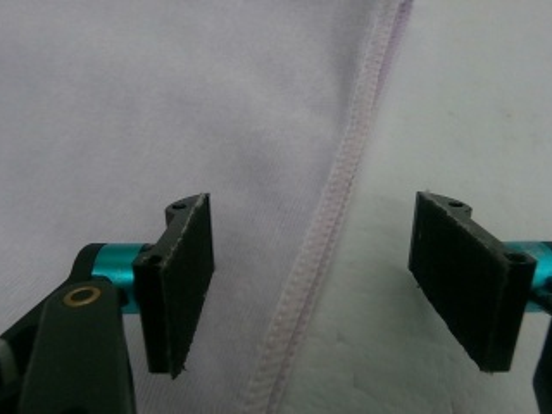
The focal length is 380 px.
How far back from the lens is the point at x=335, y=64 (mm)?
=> 145 mm
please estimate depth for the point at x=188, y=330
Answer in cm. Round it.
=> 8 cm
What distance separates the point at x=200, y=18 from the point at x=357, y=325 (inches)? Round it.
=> 6 in
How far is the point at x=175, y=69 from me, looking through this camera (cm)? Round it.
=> 15 cm
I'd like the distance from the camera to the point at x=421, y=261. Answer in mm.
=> 87 mm
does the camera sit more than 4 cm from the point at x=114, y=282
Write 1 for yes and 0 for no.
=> 1
